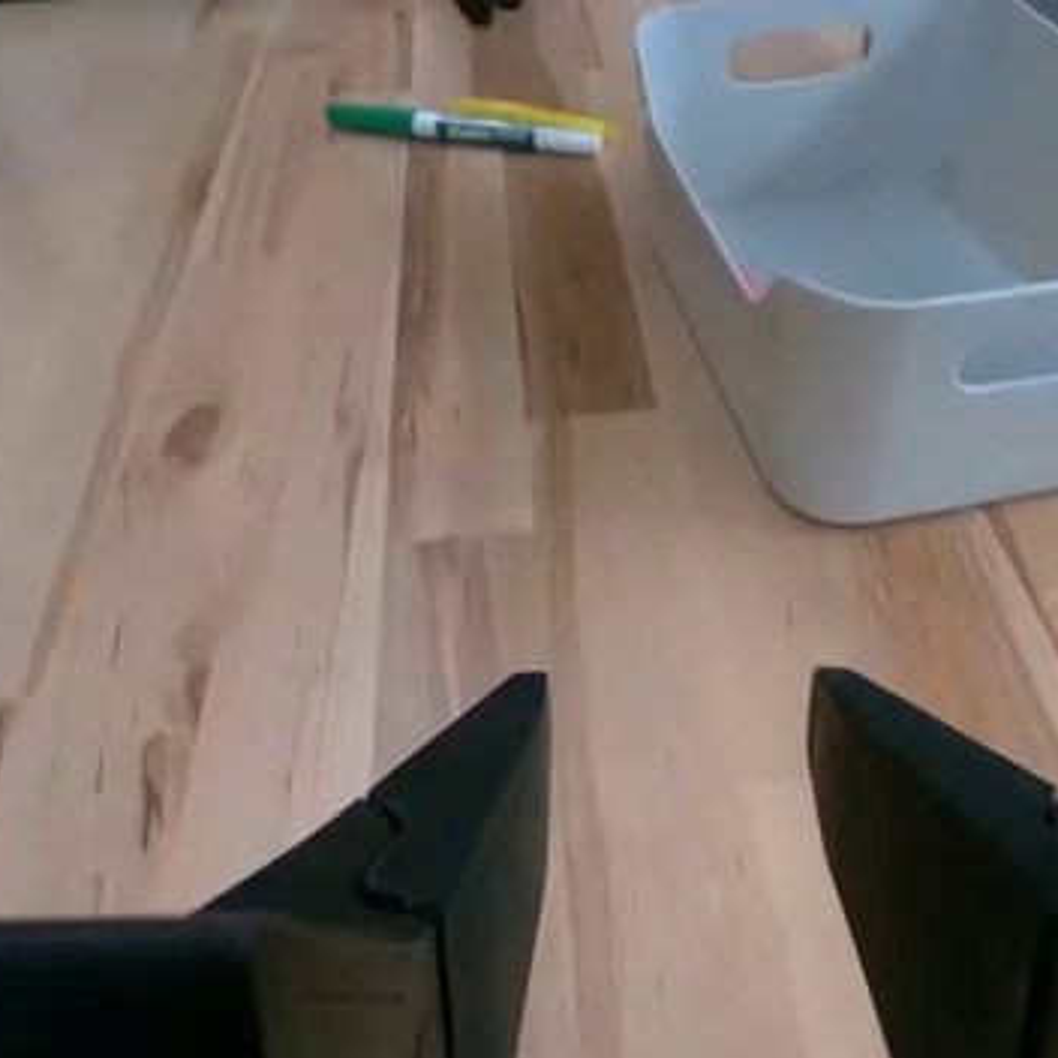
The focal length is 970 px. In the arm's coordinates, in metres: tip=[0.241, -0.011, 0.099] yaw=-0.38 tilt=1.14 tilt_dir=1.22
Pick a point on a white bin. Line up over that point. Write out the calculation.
White bin: pixel (951, 214)
Where the gripper would land: (688, 1038)
Error right in the image ≈ 0.122 m
Error up in the image ≈ 0.303 m
Image right, in the arm's axes = (cos(yaw), sin(yaw)) = (cos(-0.38), sin(-0.38)) = (0.929, -0.371)
Image up, in the arm's axes = (-sin(yaw), cos(yaw)) = (0.371, 0.929)
Move = error right · image right + error up · image up = 0.122 · (0.929, -0.371) + 0.303 · (0.371, 0.929) = (0.226, 0.236) m
Target = tip + move = (0.241, -0.011) + (0.226, 0.236) = (0.467, 0.225) m
Distance to move = √(0.226² + 0.236²) = 0.327 m
Lined up before moving (within 0.02 m)? 0.327 ≥ 0.02, so no
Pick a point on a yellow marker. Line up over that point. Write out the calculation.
Yellow marker: pixel (470, 106)
Where the gripper would land: (688, 1038)
Error right in the image ≈ -0.080 m
Error up in the image ≈ 0.407 m
Image right, in the arm's axes = (cos(yaw), sin(yaw)) = (cos(-0.38), sin(-0.38)) = (0.929, -0.371)
Image up, in the arm's axes = (-sin(yaw), cos(yaw)) = (0.371, 0.929)
Move = error right · image right + error up · image up = -0.080 · (0.929, -0.371) + 0.407 · (0.371, 0.929) = (0.077, 0.408) m
Target = tip + move = (0.241, -0.011) + (0.077, 0.408) = (0.318, 0.397) m
Distance to move = √(0.077² + 0.408²) = 0.415 m
Lined up before moving (within 0.02 m)? 0.415 ≥ 0.02, so no
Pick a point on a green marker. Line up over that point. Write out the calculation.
Green marker: pixel (395, 121)
Where the gripper would land: (688, 1038)
Error right in the image ≈ -0.116 m
Error up in the image ≈ 0.402 m
Image right, in the arm's axes = (cos(yaw), sin(yaw)) = (cos(-0.38), sin(-0.38)) = (0.929, -0.371)
Image up, in the arm's axes = (-sin(yaw), cos(yaw)) = (0.371, 0.929)
Move = error right · image right + error up · image up = -0.116 · (0.929, -0.371) + 0.402 · (0.371, 0.929) = (0.041, 0.416) m
Target = tip + move = (0.241, -0.011) + (0.041, 0.416) = (0.282, 0.405) m
Distance to move = √(0.041² + 0.416²) = 0.418 m
Lined up before moving (within 0.02 m)? 0.418 ≥ 0.02, so no
